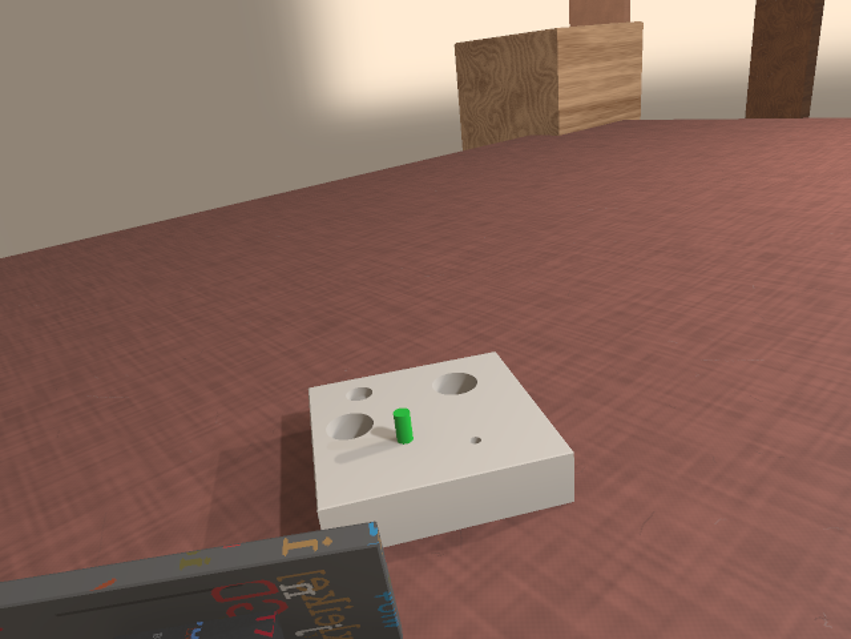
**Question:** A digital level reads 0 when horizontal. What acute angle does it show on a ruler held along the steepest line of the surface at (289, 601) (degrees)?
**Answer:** 67

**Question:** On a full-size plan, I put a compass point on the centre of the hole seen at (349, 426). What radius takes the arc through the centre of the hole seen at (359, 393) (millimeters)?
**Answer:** 28

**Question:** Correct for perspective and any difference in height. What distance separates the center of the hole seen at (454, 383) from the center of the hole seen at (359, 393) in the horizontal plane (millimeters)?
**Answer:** 47

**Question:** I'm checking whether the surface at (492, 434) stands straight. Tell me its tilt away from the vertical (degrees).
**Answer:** 90

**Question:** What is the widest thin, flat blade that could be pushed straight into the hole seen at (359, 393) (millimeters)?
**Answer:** 13

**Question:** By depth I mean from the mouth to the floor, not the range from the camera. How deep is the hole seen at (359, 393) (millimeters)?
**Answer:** 5

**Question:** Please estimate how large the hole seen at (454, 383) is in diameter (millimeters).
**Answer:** 22

